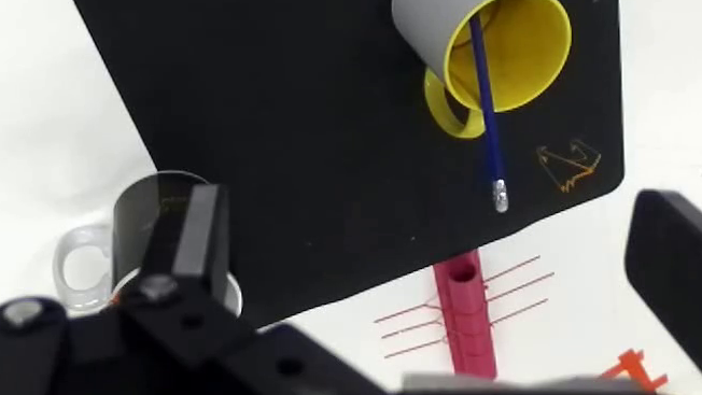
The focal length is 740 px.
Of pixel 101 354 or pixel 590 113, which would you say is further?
pixel 590 113

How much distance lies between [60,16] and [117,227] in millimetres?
152

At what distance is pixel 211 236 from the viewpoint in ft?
0.441

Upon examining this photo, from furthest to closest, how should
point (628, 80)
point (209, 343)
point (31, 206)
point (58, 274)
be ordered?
point (628, 80), point (31, 206), point (58, 274), point (209, 343)

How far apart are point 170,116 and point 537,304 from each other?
419mm

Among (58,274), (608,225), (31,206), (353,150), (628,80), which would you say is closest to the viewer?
(58,274)

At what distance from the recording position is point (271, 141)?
549 mm

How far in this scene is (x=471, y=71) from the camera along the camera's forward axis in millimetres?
489

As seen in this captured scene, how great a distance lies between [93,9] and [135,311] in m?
0.390

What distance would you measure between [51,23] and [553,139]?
0.406 meters

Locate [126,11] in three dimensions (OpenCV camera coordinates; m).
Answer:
(-0.146, -0.121, 0.458)

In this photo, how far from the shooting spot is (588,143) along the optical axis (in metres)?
0.643

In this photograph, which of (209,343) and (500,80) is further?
(500,80)

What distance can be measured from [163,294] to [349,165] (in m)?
0.473

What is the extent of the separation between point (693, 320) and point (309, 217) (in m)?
0.468

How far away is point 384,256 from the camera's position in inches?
25.64

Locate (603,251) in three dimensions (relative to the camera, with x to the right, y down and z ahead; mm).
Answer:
(235, 48, 730)

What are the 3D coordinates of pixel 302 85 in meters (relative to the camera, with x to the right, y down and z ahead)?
(-0.036, -0.082, 0.529)

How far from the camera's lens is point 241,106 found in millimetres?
524

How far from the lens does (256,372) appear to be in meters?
0.092

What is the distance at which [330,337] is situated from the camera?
0.696m

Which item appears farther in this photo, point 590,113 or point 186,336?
point 590,113

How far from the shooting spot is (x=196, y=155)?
53.8 cm
